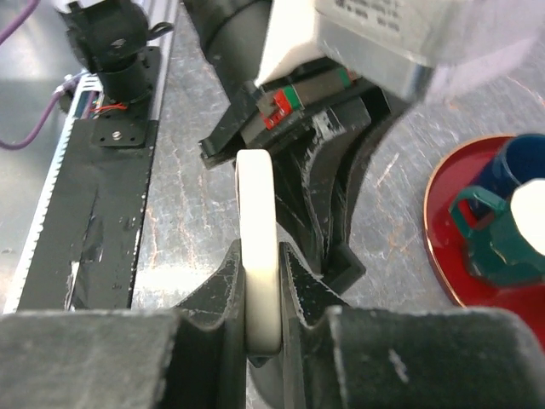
Give me the range from the camera to the surface at x=342, y=92.
Answer: Roughly 0.115 m from the viewpoint.
Range to the surface at x=134, y=255?
Answer: Somewhere near 0.378 m.
I need to know which of the surface at x=452, y=177 and the surface at x=100, y=42 is farther from the camera.
Answer: The farther one is the surface at x=452, y=177.
What's the depth to the surface at x=468, y=221?
Answer: It's roughly 0.401 m from the lens.
How far off is the surface at x=33, y=179 from whoever took this picture?
Answer: About 0.419 m.
Give the depth of the surface at x=189, y=196 relative to the camera.
Answer: About 0.416 m.
If you stretched a string from the surface at x=452, y=177 straight to the surface at x=134, y=255, how long would it be?
Answer: Just about 0.410 m.
